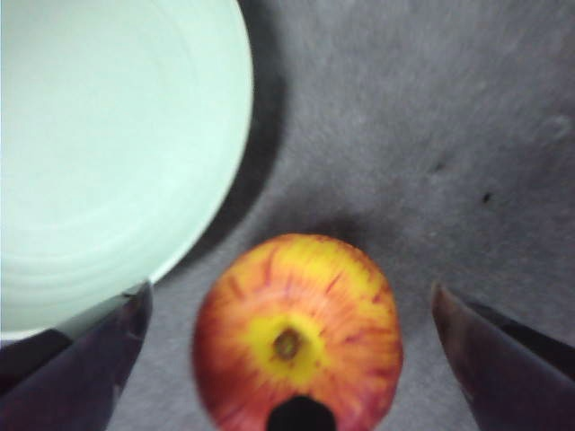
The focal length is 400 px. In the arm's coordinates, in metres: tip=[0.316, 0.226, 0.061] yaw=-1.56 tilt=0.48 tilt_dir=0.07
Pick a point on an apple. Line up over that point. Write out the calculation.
Apple: at (301, 328)
Where the gripper would land: (294, 292)
Gap right in the image ≈ 0.003 m
Gap up in the image ≈ -0.009 m
Image right, in the arm's axes = (cos(yaw), sin(yaw)) = (cos(-1.56), sin(-1.56)) = (0.011, -1.000)
Image up, in the arm's axes = (-sin(yaw), cos(yaw)) = (1.000, 0.011)
Move = gap right · image right + gap up · image up = 0.003 · (0.011, -1.000) + (-0.009) · (1.000, 0.011) = (-0.009, -0.003) m
New position = tip + move = (0.316, 0.226) + (-0.009, -0.003) = (0.307, 0.223) m
Length of the move = √((-0.009)² + (-0.003)²) = 0.009 m
Lined up before moving (within 0.02 m)? 0.009 < 0.02, so yes
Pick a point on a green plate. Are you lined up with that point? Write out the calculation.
Green plate: at (109, 153)
Where the gripper would land: (294, 292)
Gap right in the image ≈ -0.087 m
Gap up in the image ≈ 0.059 m
Image right, in the arm's axes = (cos(yaw), sin(yaw)) = (cos(-1.56), sin(-1.56)) = (0.011, -1.000)
Image up, in the arm's axes = (-sin(yaw), cos(yaw)) = (1.000, 0.011)
Move = gap right · image right + gap up · image up = -0.087 · (0.011, -1.000) + 0.059 · (1.000, 0.011) = (0.058, 0.088) m
New position = tip + move = (0.316, 0.226) + (0.058, 0.088) = (0.374, 0.314) m
Length of the move = √(0.058² + 0.088²) = 0.105 m
Lined up (within 0.02 m)? 0.105 ≥ 0.02, so no
